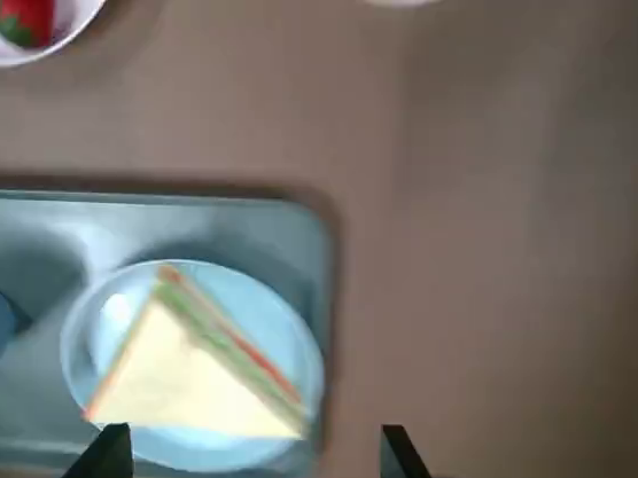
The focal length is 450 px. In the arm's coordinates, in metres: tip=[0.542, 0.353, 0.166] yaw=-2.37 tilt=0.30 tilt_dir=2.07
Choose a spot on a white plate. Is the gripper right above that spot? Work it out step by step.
White plate: at (100, 320)
Where the gripper would land: (290, 264)
Error right in the picture ≈ -0.137 m
Error up in the picture ≈ -0.042 m
Picture right, in the arm's axes = (cos(yaw), sin(yaw)) = (cos(-2.37), sin(-2.37)) = (-0.717, -0.697)
Picture up, in the arm's axes = (-sin(yaw), cos(yaw)) = (0.697, -0.717)
Move = error right × picture right + error up × picture up = -0.137 × (-0.717, -0.697) + (-0.042) × (0.697, -0.717) = (0.069, 0.126) m
Goal = tip + move = (0.542, 0.353) + (0.069, 0.126) = (0.611, 0.479) m
Distance to move = √(0.069² + 0.126²) = 0.144 m
Lined up (within 0.02 m)? 0.144 ≥ 0.02, so no
